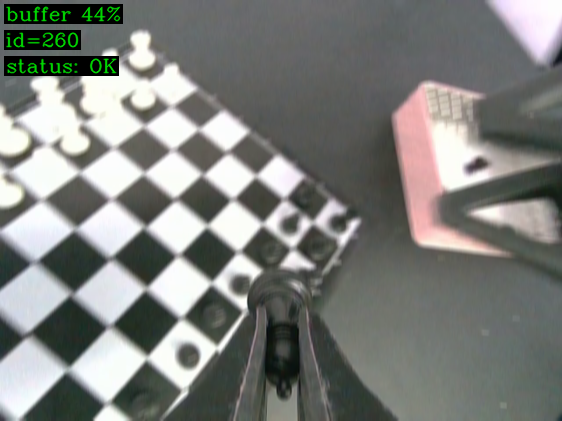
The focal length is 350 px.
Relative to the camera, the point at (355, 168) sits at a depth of 35.3 centimetres.
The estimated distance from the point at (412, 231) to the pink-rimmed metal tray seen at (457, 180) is 10.2 centimetres.
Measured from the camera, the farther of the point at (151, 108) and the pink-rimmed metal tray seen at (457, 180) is the pink-rimmed metal tray seen at (457, 180).
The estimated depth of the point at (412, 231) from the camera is 34.3 centimetres.
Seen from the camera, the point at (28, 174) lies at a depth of 24.0 centimetres.
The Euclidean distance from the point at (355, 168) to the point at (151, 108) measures 20.1 centimetres.
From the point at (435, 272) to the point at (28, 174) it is 35.1 centimetres.
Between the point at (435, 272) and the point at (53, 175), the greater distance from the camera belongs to the point at (435, 272).
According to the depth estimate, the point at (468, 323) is 32.1 centimetres from the camera.
